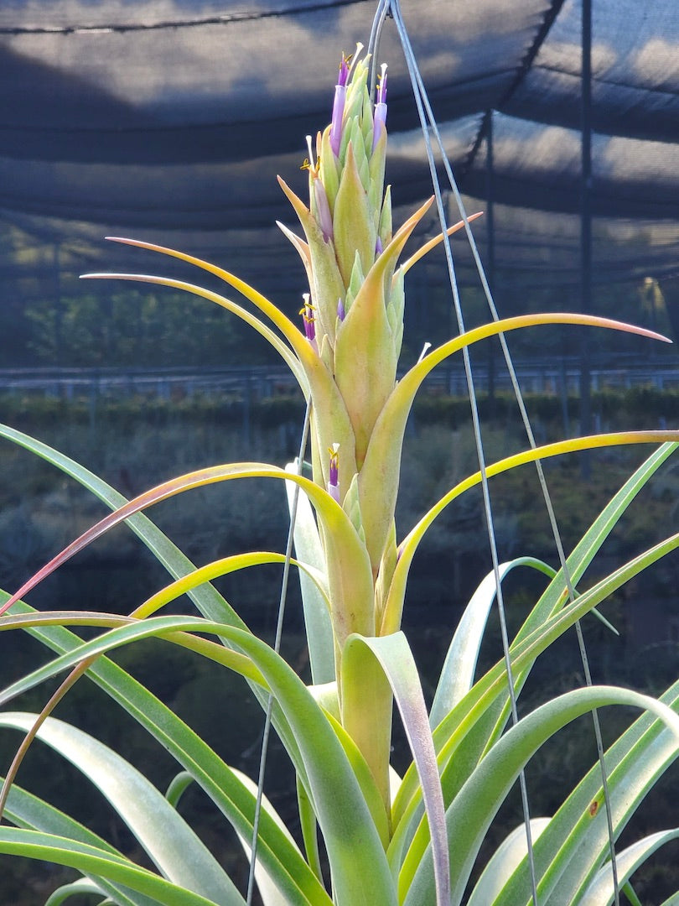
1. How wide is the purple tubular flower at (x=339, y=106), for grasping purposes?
0.5 cm
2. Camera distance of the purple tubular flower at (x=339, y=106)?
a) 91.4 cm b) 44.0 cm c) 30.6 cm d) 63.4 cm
b)
